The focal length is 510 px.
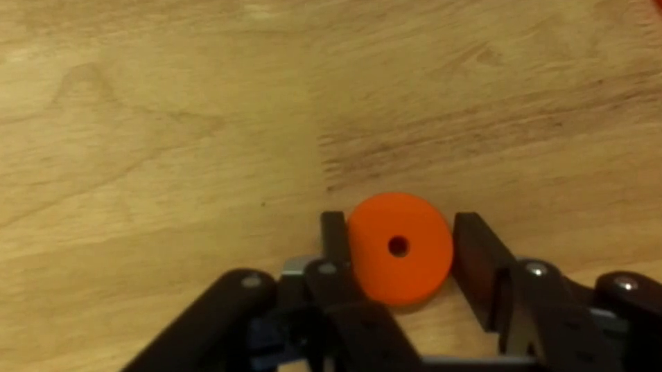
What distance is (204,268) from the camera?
0.565ft

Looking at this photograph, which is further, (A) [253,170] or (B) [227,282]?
(A) [253,170]

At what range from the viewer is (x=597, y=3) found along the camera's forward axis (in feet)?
0.672

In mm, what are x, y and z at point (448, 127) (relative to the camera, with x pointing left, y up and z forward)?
(-43, 21, 189)

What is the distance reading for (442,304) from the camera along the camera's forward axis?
172 millimetres

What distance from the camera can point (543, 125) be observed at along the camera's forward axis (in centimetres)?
19.0

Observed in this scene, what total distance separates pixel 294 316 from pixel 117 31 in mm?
142

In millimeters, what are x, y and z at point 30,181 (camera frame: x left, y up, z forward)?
(108, 1, 178)

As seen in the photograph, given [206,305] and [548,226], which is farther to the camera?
[548,226]

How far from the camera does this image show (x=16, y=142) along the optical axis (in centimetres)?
18.2

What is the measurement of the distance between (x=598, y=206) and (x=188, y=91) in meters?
0.153

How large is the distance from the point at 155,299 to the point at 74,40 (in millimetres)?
107

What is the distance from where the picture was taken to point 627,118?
0.192m

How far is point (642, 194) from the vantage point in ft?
0.606

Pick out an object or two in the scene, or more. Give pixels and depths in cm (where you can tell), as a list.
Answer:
- orange ring (401,267)
- bench (139,177): 18.0 cm

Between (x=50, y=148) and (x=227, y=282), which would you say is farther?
(x=50, y=148)

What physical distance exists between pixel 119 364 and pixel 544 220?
0.497 feet

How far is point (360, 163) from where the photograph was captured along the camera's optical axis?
0.604 feet
